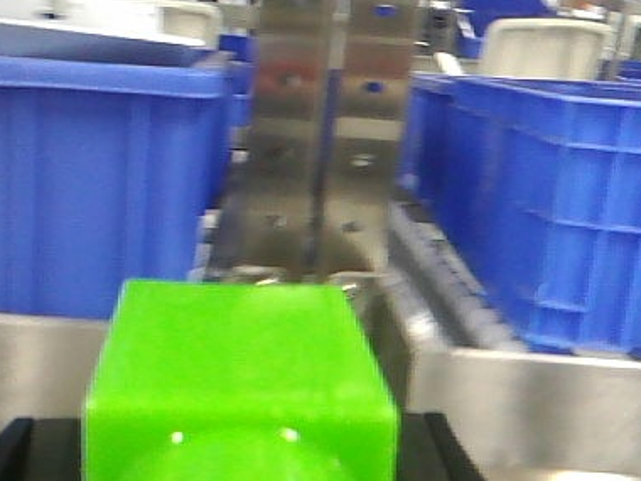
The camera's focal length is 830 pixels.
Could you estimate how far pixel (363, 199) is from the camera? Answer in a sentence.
Pixel (363, 199) is at a depth of 0.569 m.
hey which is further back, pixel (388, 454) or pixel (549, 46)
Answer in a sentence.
Of pixel (388, 454) and pixel (549, 46), the camera is farther from pixel (549, 46).
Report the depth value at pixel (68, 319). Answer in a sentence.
The distance from the camera to pixel (68, 319) comes out to 0.457 m.
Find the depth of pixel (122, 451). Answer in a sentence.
The photo places pixel (122, 451) at a depth of 0.088 m.
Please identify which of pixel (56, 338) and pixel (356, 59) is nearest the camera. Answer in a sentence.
Of pixel (56, 338) and pixel (356, 59), nearest the camera position is pixel (56, 338).
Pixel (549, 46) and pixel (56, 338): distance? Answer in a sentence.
The direct distance between pixel (549, 46) and pixel (56, 338) works out to 2.614 m.
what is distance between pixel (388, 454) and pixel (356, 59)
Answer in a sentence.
The vector from pixel (388, 454) to pixel (356, 59) has a length of 0.470 m.
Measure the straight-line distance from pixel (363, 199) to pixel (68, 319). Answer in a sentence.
The straight-line distance between pixel (363, 199) and pixel (68, 319) is 0.216 m.
